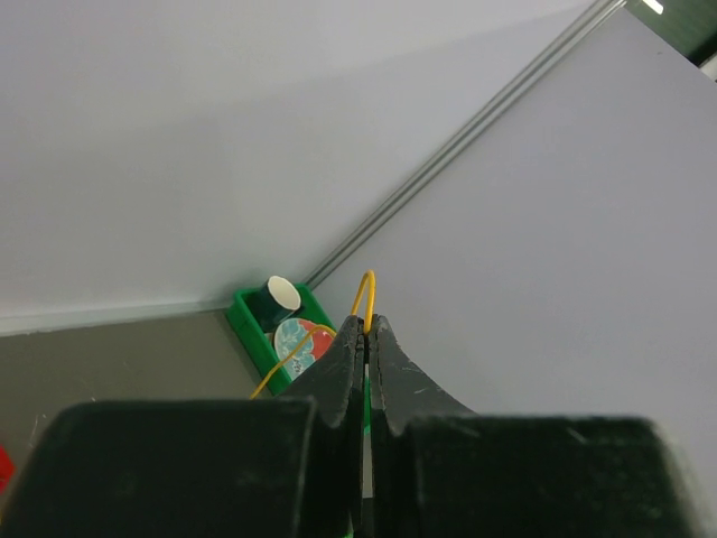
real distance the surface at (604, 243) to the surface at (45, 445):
37 inches
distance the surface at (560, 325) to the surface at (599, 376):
5 inches
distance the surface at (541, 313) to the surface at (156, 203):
28 inches
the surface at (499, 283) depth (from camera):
36 inches
